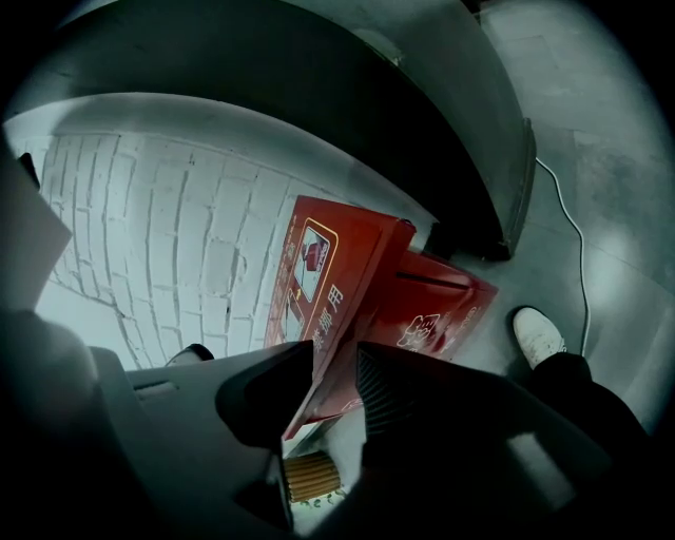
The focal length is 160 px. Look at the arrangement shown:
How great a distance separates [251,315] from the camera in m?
0.352

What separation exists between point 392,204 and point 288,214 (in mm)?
243

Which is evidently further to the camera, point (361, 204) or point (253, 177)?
point (361, 204)

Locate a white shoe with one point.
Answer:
(538, 333)

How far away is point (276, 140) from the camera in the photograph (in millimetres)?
214

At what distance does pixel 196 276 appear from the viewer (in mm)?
262

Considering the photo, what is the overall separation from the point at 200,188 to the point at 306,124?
0.672 ft

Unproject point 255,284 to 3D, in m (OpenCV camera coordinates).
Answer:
(-0.181, 0.032, 0.325)

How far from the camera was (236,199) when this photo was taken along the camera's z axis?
0.242 meters

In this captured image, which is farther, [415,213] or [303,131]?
[415,213]

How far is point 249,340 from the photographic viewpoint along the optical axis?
0.379 m

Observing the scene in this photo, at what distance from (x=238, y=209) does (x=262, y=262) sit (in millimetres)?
114

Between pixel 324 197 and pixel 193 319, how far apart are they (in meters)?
0.408

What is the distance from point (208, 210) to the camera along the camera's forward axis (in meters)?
0.227

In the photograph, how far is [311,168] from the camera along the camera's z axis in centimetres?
26.0

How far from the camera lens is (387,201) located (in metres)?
0.349

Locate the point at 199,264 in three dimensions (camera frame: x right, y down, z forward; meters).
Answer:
(-0.274, -0.011, 0.256)

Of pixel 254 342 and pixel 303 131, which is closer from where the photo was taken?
pixel 303 131
